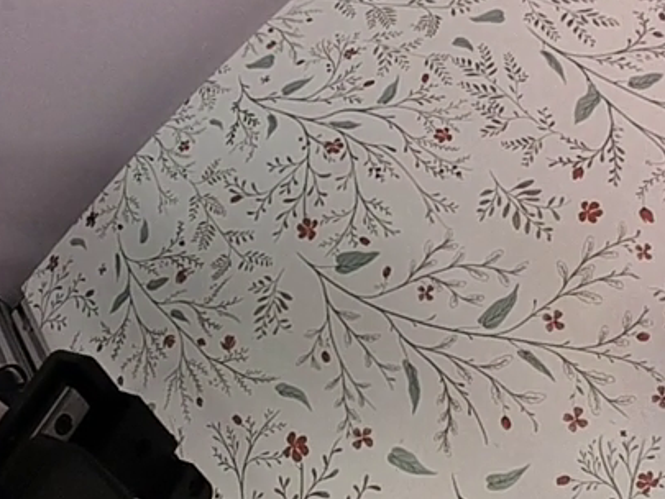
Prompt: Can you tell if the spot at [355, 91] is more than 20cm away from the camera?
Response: Yes.

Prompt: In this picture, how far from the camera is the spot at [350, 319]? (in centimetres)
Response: 38.1cm.

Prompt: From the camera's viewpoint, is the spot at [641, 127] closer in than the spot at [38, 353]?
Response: Yes.

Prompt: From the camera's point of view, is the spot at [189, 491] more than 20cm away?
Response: No.

